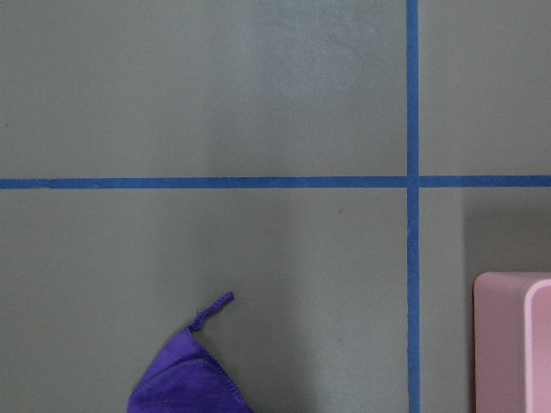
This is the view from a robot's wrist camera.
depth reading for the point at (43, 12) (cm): 38
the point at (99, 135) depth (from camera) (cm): 38
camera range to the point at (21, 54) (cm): 39
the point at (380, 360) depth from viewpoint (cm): 35
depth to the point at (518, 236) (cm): 34
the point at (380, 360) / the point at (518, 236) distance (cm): 16
